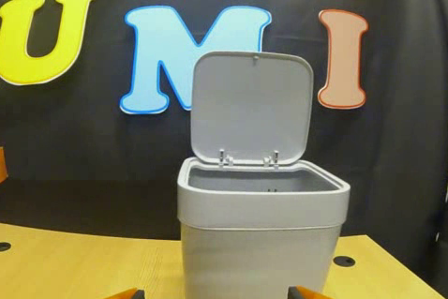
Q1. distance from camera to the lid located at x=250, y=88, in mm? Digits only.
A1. 439

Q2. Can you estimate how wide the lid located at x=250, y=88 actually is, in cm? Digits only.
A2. 18.9

